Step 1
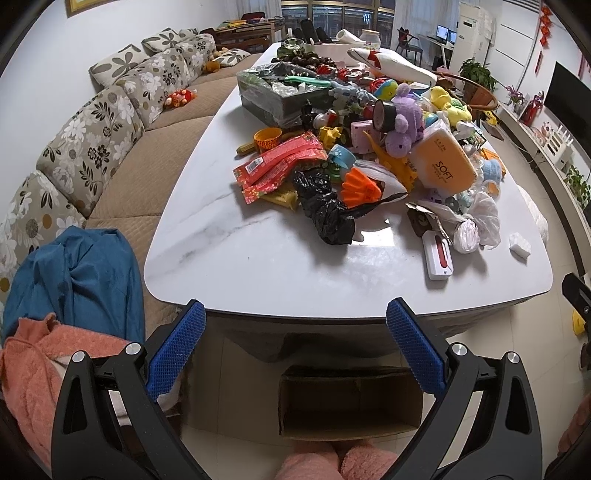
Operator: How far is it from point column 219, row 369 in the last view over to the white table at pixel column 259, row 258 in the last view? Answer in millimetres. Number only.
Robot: 783
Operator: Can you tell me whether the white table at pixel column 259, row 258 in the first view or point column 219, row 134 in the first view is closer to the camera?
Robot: white table at pixel column 259, row 258 in the first view
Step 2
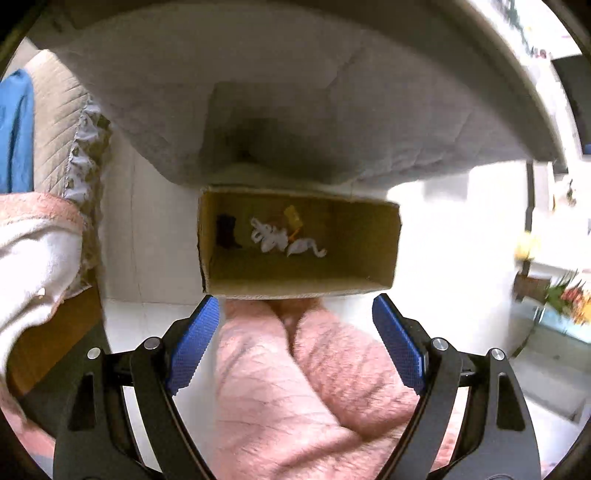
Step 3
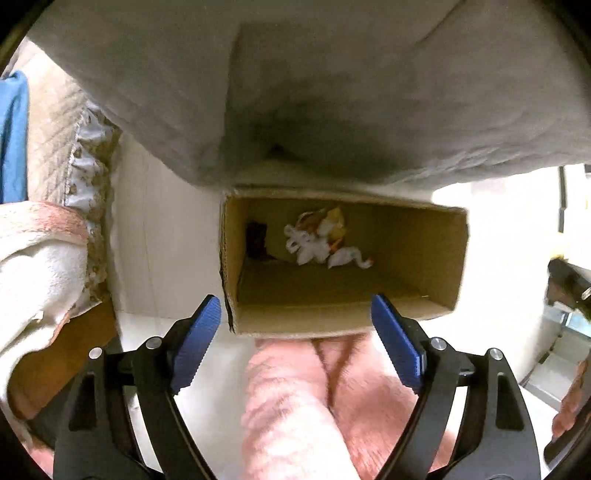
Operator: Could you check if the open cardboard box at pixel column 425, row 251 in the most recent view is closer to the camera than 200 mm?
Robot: no
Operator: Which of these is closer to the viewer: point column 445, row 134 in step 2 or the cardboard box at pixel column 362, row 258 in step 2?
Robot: point column 445, row 134 in step 2
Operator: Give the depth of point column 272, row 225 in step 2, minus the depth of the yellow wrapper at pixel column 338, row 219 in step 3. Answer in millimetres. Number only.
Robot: 104
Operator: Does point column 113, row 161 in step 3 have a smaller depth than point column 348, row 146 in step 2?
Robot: no
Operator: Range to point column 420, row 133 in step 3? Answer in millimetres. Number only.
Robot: 224
